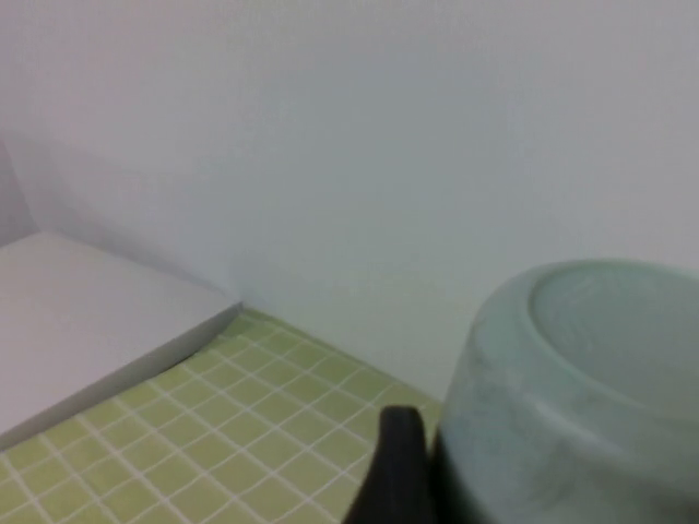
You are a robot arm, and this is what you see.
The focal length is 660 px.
Question: Locate the white ledge and estimate the distance from the camera (centimeters).
Answer: x=89, y=328, 89.6 cm

Question: What's the as-the-crow-flies distance from the spot at x=569, y=123 to the spot at x=240, y=137?
Answer: 37.8 cm

Question: Relative to the spot at x=326, y=46, how far back does the spot at x=114, y=405 sit?
Answer: 18.5 cm

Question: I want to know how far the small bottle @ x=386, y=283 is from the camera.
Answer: No small bottle visible

